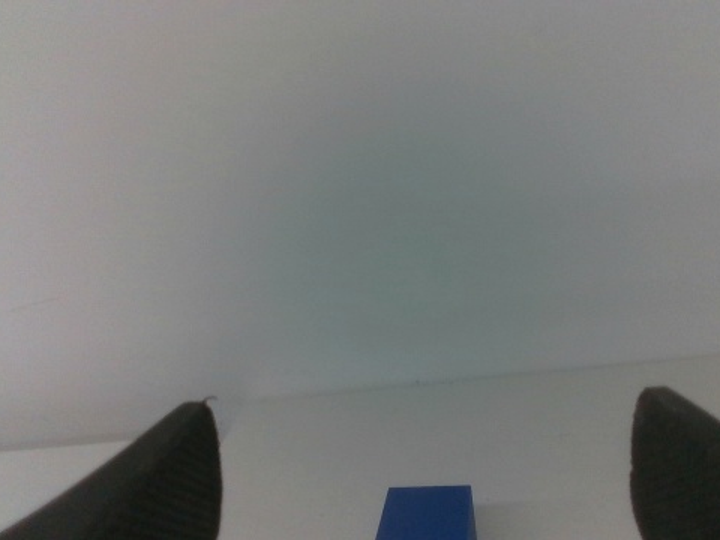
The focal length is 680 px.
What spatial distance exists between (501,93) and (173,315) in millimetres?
364

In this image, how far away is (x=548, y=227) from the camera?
0.599 metres

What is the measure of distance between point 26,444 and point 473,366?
460 mm

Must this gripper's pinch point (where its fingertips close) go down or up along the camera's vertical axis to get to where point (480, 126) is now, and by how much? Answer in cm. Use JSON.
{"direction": "up", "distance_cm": 15.4}

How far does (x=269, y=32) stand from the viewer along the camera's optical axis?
567 millimetres

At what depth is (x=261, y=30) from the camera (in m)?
0.568

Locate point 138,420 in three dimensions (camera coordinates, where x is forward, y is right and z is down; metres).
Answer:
(0.699, -0.221, 0.151)

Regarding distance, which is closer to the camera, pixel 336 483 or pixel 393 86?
pixel 336 483

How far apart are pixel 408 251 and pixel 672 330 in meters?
0.259

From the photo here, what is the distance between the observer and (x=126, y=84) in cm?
59.2

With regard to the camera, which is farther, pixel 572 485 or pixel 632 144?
pixel 632 144

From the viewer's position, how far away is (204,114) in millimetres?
594

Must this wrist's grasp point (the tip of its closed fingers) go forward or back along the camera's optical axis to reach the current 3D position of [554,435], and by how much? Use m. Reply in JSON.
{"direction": "forward", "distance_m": 0.417}

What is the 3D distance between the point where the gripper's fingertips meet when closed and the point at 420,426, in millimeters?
477

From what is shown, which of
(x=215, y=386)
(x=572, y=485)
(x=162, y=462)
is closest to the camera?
(x=162, y=462)

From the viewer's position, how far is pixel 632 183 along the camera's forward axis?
0.581m

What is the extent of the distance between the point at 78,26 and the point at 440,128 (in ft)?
1.019

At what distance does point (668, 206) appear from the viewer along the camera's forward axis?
0.585 metres

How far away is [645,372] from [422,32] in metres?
0.363

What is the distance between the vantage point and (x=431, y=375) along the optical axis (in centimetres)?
65.6

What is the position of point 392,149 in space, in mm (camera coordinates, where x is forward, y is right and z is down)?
(589, 28, -105)

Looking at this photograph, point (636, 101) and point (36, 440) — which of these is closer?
point (636, 101)

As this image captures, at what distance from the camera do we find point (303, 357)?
26.03 inches

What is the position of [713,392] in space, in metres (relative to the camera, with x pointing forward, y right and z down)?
(0.558, 0.297, 0.103)

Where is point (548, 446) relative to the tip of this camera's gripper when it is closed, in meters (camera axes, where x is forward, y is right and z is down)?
(0.405, 0.135, 0.107)

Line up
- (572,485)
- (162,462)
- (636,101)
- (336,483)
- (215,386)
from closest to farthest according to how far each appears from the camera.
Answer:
(162,462)
(572,485)
(336,483)
(636,101)
(215,386)

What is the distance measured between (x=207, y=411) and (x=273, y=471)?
460 mm
